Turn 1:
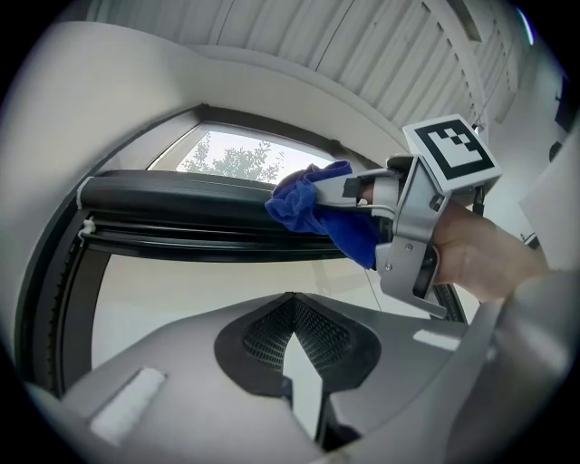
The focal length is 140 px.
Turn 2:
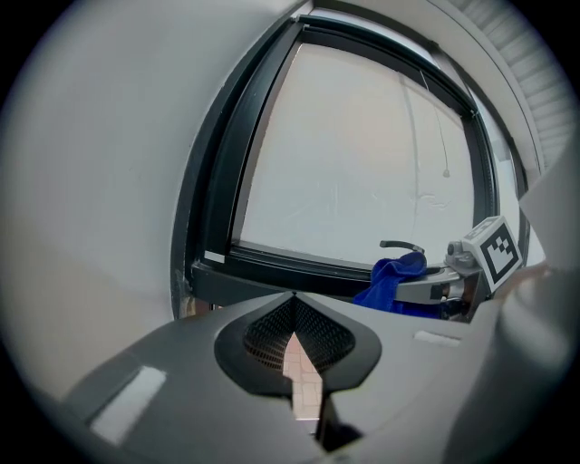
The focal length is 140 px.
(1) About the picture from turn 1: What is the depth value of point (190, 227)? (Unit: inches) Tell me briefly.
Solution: Depth: 6.0 in.
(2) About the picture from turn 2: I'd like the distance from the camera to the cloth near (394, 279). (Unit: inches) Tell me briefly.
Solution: Looks like 5.9 in.
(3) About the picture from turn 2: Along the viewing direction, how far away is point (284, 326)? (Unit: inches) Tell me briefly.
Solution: 3.4 in, roughly.
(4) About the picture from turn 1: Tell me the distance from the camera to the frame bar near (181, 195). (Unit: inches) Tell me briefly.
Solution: 5.5 in or so.
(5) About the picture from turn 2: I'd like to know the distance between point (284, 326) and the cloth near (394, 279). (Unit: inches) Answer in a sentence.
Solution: It's about 6.1 in.
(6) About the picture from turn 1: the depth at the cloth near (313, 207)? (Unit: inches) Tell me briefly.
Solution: Around 5.6 in.
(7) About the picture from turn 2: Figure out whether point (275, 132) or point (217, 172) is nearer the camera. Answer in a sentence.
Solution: Point (217, 172) is closer.
